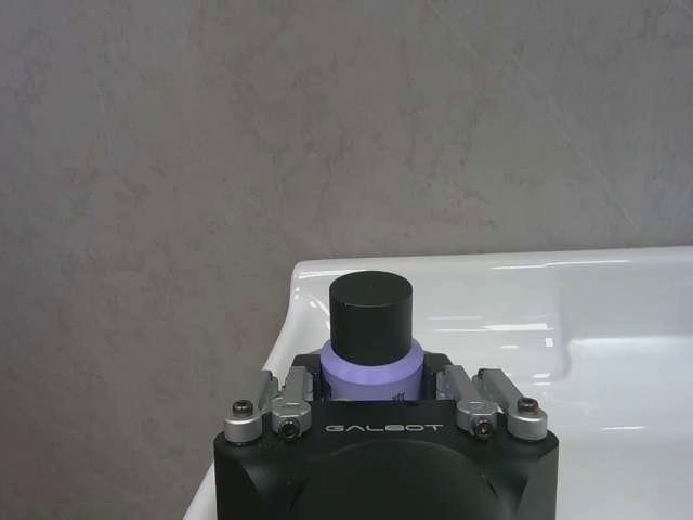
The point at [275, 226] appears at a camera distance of 14.7 inches.
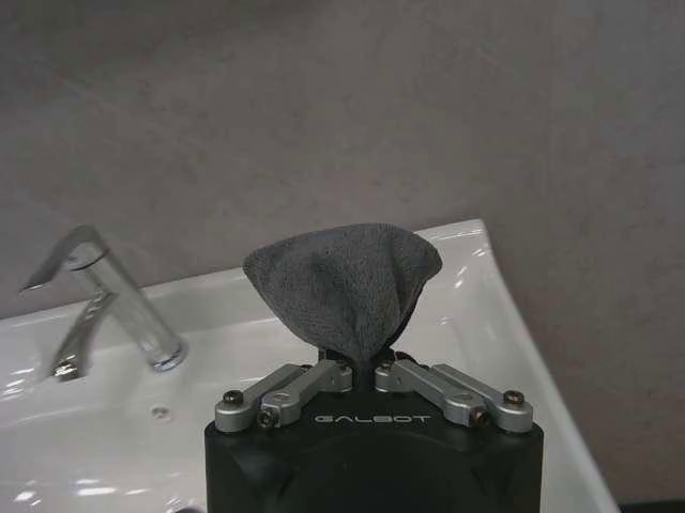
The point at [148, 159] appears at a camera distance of 16.7 inches.
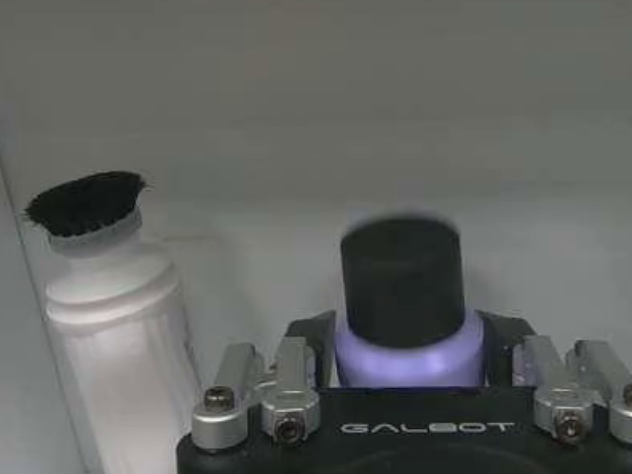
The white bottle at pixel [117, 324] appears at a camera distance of 6.8 inches.
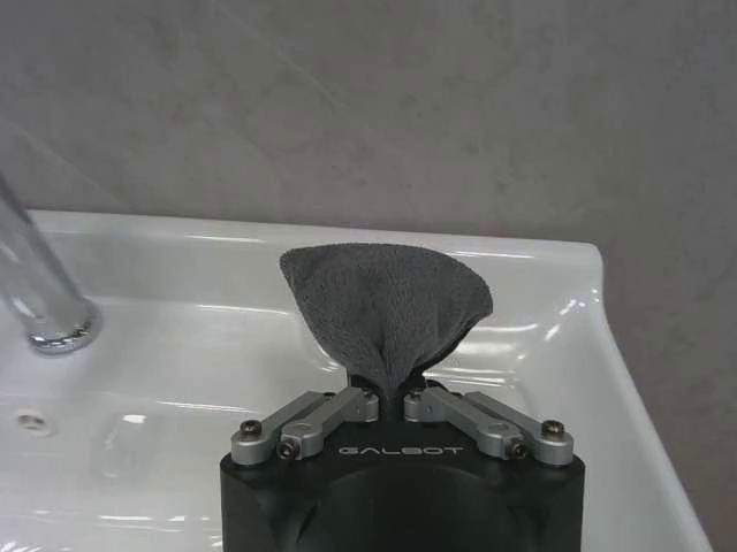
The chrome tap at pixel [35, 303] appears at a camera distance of 12.0 inches.
